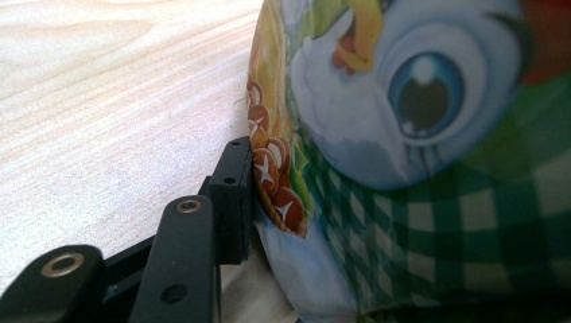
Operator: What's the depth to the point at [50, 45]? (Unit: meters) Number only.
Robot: 0.119
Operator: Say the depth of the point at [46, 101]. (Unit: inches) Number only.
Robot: 4.2
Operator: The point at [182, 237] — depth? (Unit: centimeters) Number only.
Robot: 6.3
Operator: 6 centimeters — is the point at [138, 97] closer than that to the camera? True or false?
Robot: false
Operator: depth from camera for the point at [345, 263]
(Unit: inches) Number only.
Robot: 2.6
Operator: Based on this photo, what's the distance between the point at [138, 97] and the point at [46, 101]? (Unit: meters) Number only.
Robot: 0.031
